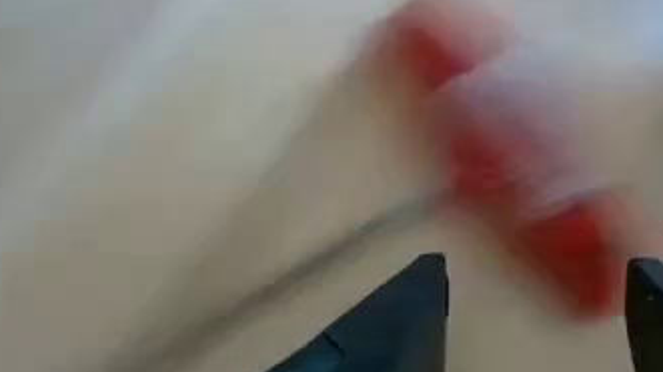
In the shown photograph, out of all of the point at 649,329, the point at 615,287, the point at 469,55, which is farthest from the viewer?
the point at 469,55

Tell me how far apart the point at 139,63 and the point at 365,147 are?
0.169 ft

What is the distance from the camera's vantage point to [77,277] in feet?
0.427

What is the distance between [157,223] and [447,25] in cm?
7.4

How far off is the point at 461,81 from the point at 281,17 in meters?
0.043

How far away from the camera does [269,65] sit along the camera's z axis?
0.473ft

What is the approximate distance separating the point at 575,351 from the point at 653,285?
0.131ft

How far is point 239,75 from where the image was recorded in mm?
144

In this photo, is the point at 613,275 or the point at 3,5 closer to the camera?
the point at 613,275

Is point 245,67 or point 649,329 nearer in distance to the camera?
point 649,329

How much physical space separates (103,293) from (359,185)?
0.167 feet

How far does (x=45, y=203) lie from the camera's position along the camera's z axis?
13.6 cm

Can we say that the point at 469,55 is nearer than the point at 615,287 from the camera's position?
No

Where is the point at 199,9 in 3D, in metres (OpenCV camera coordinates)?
(-0.028, -0.039, 0.150)

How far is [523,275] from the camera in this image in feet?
0.405

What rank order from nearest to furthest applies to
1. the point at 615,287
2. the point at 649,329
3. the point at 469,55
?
the point at 649,329 < the point at 615,287 < the point at 469,55

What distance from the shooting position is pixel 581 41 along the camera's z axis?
0.465 ft

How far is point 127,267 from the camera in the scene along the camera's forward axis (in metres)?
0.130

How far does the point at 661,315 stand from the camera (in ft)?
0.255

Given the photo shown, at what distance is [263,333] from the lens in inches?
4.86

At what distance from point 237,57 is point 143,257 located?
46 millimetres

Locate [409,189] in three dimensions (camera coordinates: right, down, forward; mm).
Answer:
(16, 1, 131)

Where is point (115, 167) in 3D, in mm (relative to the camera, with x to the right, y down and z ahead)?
(-41, -4, 138)
